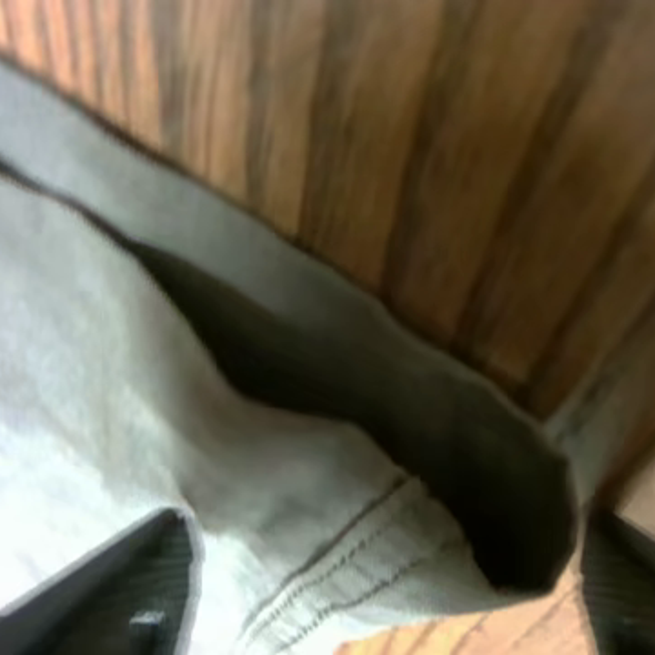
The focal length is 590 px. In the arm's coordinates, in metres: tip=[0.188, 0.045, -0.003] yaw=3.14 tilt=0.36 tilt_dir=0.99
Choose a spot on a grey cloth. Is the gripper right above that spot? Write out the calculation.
Grey cloth: pixel (33, 272)
Spot straight below the gripper: (384, 541)
Error right in the picture ≈ -0.049 m
Error up in the picture ≈ 0.041 m
Picture right, in the arm's axes = (cos(yaw), sin(yaw)) = (cos(3.14), sin(3.14)) = (-1.000, 0.002)
Picture up, in the arm's axes = (-sin(yaw), cos(yaw)) = (-0.002, -1.000)
Move = error right × picture right + error up × picture up = -0.049 × (-1.000, 0.002) + 0.041 × (-0.002, -1.000) = (0.049, -0.041) m
Goal = tip + move = (0.188, 0.045) + (0.049, -0.041) = (0.237, 0.004) m
Distance to move = √(0.049² + (-0.041)²) = 0.064 m
Lined up (within 0.02 m)? 0.064 ≥ 0.02, so no
